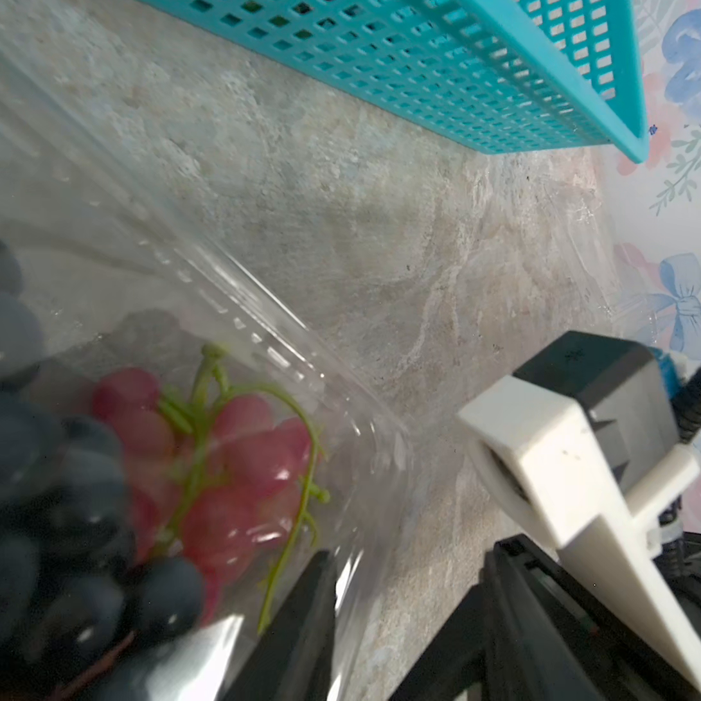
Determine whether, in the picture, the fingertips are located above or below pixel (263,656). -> Above
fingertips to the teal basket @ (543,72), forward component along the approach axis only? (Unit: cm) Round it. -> 11 cm
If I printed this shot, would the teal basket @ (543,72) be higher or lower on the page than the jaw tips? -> Higher
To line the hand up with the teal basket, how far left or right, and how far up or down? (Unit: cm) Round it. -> Right 5 cm, up 9 cm
